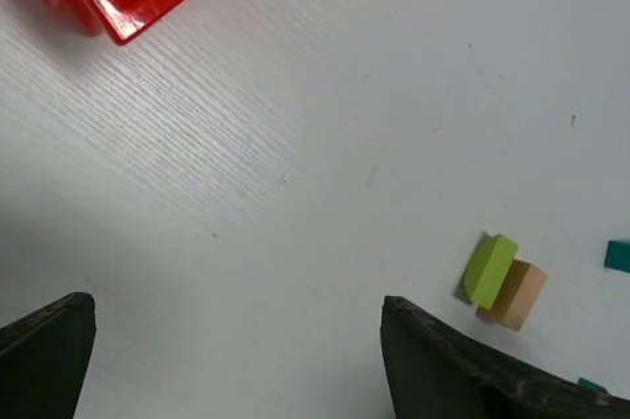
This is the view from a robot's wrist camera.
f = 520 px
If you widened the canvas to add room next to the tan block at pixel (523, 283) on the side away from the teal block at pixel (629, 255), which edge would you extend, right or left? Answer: left
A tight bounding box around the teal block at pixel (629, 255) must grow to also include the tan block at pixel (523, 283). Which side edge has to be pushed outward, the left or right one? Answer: left
